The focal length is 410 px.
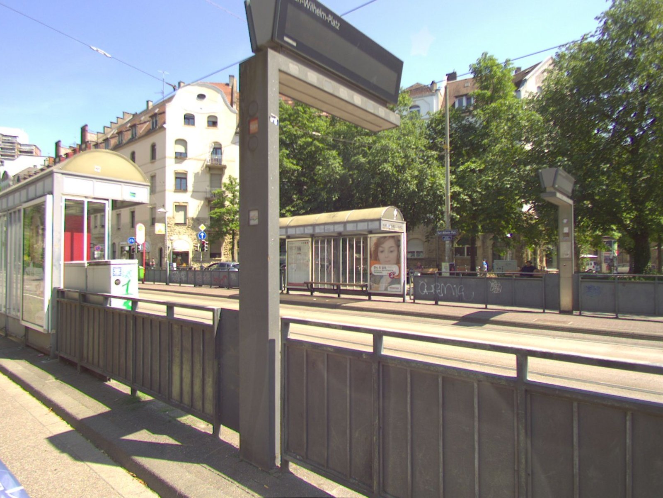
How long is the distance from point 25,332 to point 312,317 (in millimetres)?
6256

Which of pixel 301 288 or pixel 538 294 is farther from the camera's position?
pixel 301 288

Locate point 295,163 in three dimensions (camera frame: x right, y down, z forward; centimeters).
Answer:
(-254, -573, 2846)

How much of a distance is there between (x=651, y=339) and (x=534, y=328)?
1.86 meters

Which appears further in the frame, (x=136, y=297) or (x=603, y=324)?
(x=603, y=324)

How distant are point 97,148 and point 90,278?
224 centimetres

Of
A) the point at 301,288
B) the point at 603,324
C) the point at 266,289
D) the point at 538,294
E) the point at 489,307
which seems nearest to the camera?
the point at 603,324

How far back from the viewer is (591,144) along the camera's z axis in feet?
60.5

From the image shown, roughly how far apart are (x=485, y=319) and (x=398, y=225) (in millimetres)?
4198

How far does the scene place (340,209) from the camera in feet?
95.6

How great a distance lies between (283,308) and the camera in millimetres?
12912

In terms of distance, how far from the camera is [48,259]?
547 centimetres

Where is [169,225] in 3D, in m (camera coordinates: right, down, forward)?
(-17.04, -2.39, 42.49)

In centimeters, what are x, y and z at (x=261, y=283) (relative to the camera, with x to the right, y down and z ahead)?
(-295, 140, 1720)

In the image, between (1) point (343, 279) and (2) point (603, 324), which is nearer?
(2) point (603, 324)

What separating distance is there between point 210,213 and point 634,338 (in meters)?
41.2

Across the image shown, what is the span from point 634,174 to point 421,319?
1609 cm

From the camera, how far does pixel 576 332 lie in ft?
27.5

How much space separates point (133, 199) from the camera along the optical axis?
6389 mm

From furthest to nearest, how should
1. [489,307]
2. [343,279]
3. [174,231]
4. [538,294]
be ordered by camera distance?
[174,231]
[343,279]
[489,307]
[538,294]

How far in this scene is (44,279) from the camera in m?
5.43

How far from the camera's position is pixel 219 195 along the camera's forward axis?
4125 centimetres

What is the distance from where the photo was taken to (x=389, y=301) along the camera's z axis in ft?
43.7
